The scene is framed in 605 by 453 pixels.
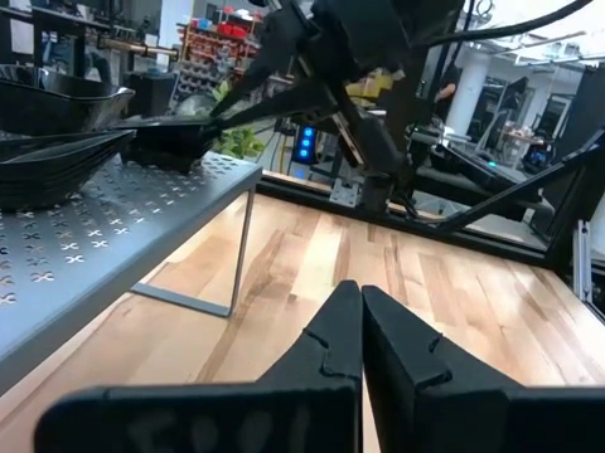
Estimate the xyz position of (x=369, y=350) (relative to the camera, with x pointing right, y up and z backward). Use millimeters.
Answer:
(15, -27, -88)

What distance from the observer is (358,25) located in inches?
10.74

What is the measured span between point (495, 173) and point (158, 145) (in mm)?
897

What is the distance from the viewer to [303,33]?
28.4 centimetres

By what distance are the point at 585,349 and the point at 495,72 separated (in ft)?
10.318

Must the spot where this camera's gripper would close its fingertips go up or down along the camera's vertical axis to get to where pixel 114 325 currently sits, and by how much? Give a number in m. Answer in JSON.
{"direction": "down", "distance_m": 0.067}

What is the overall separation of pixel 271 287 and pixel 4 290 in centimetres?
35.5

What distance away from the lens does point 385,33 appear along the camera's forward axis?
27.1cm

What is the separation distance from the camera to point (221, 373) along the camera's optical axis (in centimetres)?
33.3

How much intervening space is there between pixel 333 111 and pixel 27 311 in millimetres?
236

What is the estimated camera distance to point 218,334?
386mm

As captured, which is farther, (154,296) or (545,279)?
(545,279)

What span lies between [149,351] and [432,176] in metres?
0.866

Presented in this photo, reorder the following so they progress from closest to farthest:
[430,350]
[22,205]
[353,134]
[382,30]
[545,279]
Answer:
[430,350] < [22,205] < [382,30] < [353,134] < [545,279]

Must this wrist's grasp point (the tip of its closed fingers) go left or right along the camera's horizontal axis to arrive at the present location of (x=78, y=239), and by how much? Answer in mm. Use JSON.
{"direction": "left", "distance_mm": 112}

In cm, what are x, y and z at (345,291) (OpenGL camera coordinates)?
(1.1, -1.6, -9.9)

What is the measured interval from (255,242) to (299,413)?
555mm

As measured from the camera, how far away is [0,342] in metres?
0.118

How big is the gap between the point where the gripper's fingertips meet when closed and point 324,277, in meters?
0.427

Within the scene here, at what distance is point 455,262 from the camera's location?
0.673 metres

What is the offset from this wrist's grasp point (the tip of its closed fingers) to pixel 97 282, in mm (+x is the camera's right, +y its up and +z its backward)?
(-92, 0, -45)

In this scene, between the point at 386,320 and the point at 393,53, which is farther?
the point at 393,53

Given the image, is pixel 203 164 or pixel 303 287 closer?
pixel 203 164

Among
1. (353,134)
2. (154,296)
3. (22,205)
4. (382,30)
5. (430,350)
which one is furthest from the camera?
(154,296)

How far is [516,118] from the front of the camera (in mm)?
3138

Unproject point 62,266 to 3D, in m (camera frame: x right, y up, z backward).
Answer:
(-0.090, -0.015, -0.159)

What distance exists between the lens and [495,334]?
48.5cm
